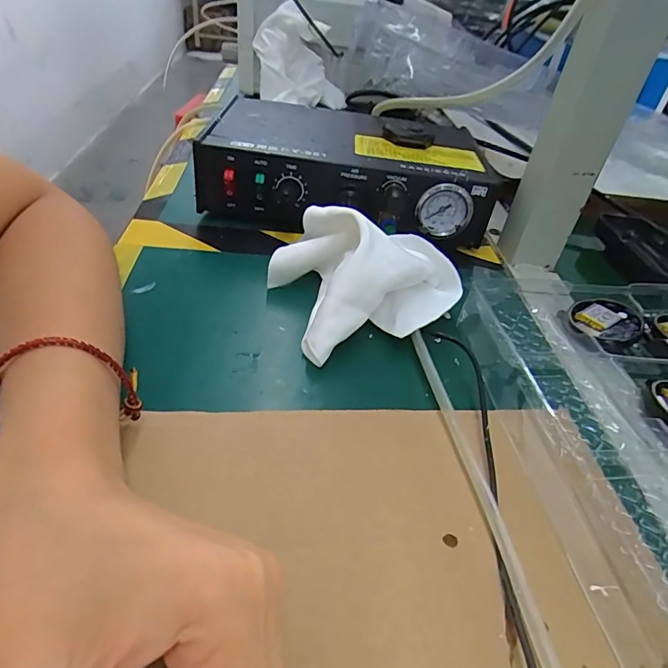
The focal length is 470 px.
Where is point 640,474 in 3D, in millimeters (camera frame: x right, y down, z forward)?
(152, 70, 233)

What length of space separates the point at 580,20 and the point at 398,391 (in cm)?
27.9

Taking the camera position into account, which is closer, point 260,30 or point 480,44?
point 480,44

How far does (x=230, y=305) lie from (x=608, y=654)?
26.1 centimetres

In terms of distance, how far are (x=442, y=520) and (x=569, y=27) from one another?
1.095ft

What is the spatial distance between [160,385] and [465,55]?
35.1 cm

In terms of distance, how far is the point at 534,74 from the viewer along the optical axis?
36.7cm

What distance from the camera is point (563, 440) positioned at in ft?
0.793

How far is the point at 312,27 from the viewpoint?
0.549 m

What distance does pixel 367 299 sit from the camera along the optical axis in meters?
0.270

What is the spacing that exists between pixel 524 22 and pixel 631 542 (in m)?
0.802

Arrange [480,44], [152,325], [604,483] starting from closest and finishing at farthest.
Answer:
[604,483] → [152,325] → [480,44]

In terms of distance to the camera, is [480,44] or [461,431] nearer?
[461,431]

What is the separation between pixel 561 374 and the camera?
0.285 meters

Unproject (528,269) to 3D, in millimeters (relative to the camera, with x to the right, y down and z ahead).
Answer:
(159, -53, 382)

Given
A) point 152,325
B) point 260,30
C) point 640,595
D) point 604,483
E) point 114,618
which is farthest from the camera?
point 260,30

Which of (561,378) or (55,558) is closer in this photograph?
(55,558)

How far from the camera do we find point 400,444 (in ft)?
0.758

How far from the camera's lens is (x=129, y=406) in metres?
0.212

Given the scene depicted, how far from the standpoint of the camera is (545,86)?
1.287 feet

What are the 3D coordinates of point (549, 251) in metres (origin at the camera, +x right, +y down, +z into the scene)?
(0.172, -0.066, 0.374)

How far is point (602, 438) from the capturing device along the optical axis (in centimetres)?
24.6

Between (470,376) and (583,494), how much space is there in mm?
89
